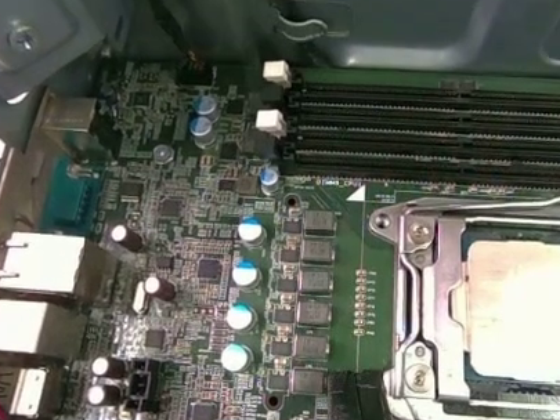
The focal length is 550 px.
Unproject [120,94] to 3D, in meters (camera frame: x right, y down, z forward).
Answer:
(-0.062, -0.046, 0.219)

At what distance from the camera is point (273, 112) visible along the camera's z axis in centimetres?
18.9

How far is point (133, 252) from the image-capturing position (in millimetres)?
197

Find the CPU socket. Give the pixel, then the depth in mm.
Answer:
(528, 312), 170 mm

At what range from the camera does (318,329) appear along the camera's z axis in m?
0.181

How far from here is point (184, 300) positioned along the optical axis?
0.625 feet

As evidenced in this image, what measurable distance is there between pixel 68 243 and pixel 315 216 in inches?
3.08

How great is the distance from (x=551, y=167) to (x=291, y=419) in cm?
12.5

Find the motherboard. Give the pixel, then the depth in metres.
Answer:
(205, 249), 0.195 metres

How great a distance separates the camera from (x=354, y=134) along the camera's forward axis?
7.90 inches

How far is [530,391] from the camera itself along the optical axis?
0.165 meters

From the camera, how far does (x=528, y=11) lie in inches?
6.85

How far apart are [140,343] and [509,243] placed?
0.415 ft

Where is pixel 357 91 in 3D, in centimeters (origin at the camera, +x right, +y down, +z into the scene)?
(3.0, -4.5, 20.6)

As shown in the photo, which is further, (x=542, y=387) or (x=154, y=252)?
(x=154, y=252)

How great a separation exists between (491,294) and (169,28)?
0.141m

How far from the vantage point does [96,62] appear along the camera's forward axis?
220 mm
